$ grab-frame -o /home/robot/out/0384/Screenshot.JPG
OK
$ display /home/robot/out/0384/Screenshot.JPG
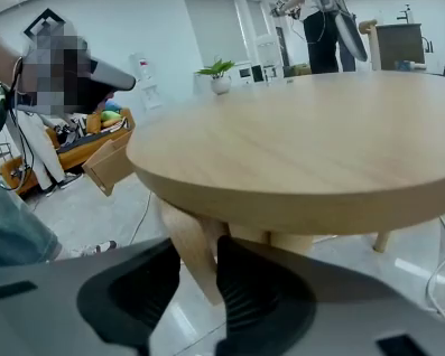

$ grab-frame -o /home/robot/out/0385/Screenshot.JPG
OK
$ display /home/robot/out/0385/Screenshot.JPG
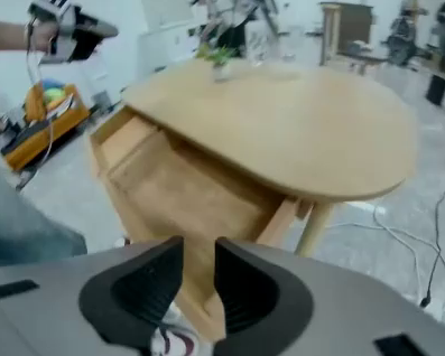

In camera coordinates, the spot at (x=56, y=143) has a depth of 1.41 metres.
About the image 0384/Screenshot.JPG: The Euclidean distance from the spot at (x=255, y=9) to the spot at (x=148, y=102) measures 4.02 metres.
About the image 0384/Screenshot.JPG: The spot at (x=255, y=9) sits 3.17 metres from the camera.
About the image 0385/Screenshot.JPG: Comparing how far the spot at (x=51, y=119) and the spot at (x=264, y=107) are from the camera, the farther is the spot at (x=51, y=119).
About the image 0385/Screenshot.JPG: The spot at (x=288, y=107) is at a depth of 0.29 metres.
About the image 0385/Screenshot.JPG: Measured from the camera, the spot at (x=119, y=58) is 1.82 metres away.
